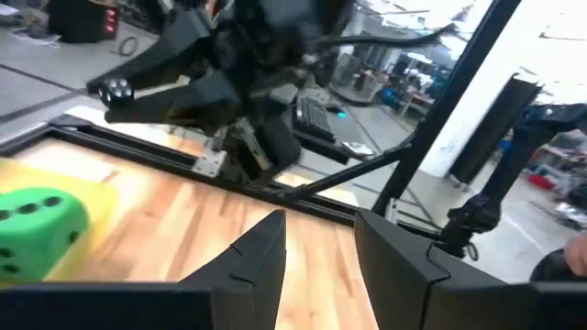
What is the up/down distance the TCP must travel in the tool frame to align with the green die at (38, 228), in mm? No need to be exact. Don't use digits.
One hundred eight millimetres down.

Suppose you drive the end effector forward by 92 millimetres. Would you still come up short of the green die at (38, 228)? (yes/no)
Yes.

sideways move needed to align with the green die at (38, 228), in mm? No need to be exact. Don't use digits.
Two hundred seventy-nine millimetres left.

